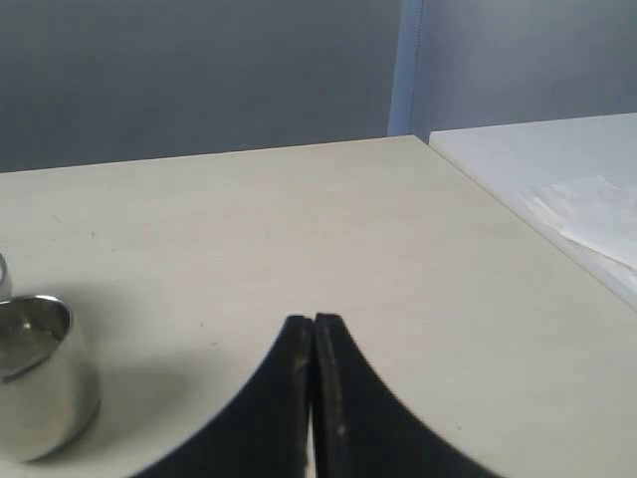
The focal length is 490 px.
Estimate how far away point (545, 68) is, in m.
1.13
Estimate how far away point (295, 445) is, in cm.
6.6
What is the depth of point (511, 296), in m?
0.42
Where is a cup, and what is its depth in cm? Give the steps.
Position in the image: (50, 380)
Edge pixels: (50, 297), (50, 451)
Span in the image = 451 - 297 = 154 px
Real span ≈ 8.6 cm
Distance = focal length × real span / span in the image = 490 × 8.6 / 154 = 27.4 cm
